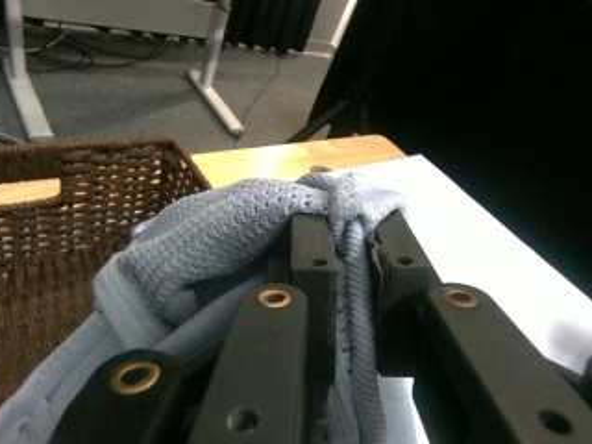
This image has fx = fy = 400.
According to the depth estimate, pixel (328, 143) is 72.9 centimeters from the camera.
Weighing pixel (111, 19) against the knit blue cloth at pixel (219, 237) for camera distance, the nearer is the knit blue cloth at pixel (219, 237).
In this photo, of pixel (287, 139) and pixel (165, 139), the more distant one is pixel (287, 139).
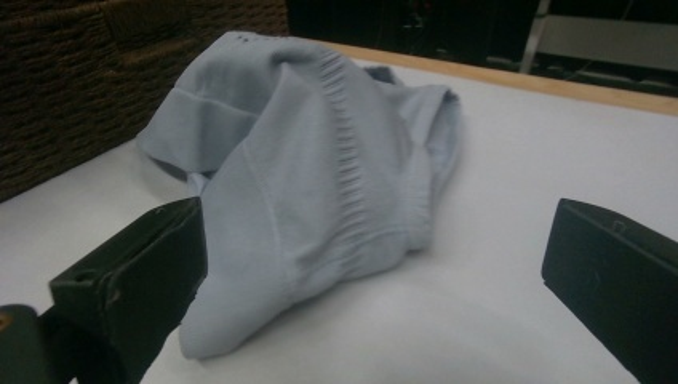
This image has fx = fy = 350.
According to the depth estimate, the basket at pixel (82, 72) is 29.3 centimeters from the camera.
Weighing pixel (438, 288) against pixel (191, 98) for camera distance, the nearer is pixel (438, 288).
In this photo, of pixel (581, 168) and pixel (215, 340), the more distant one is pixel (581, 168).
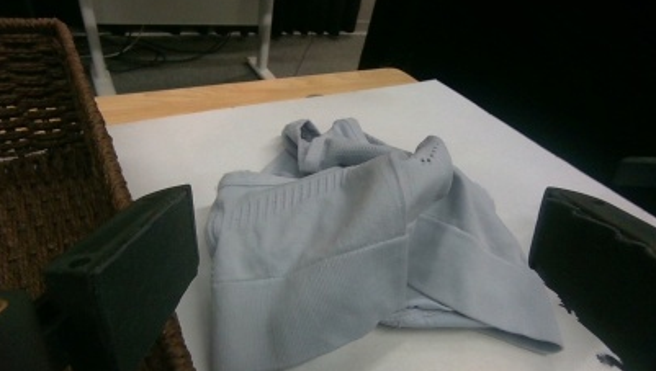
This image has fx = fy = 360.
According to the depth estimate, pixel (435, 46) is 147.4 centimeters from the camera.
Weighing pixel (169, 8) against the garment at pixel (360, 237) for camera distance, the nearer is the garment at pixel (360, 237).
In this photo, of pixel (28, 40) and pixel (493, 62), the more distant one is pixel (493, 62).
